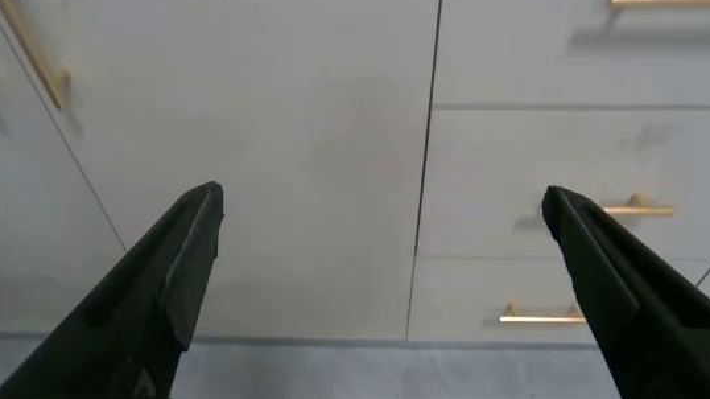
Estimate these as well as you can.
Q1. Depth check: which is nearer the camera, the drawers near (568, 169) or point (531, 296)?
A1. drawers near (568, 169)

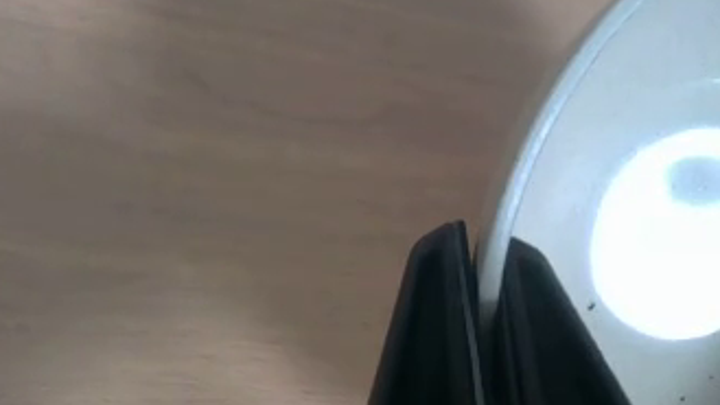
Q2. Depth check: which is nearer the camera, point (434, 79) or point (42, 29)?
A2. point (42, 29)

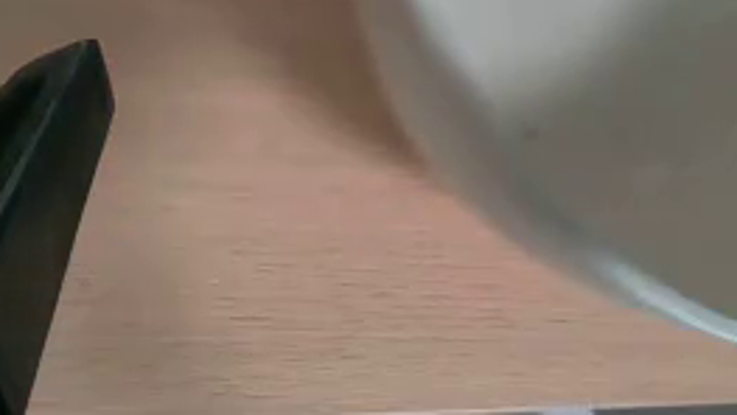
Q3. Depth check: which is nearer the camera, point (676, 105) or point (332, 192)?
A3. point (332, 192)

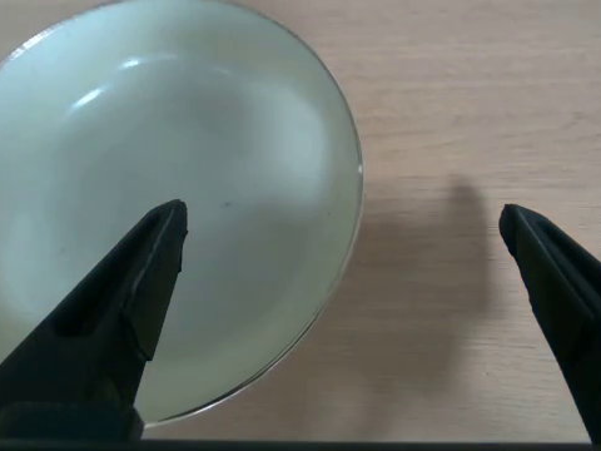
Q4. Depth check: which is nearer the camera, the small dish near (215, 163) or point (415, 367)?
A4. point (415, 367)

